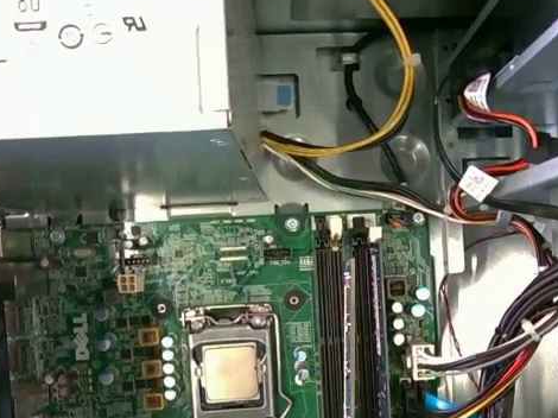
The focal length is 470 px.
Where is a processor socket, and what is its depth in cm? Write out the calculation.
Pixel: (228, 373)
Edges: (191, 369), (278, 365)
Apparent size = √((278 − 191)² + (369 − 365)²) = 87 px
Actual size ≈ 4.8 cm
Distance from the camera = focal length × actual size ÷ apparent size = 470 × 4.8 ÷ 87 = 25.9 cm
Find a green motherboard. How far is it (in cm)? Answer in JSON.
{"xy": [182, 278], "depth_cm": 26.8}
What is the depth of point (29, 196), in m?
0.216
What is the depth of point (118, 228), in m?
0.266
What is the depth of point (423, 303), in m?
0.272
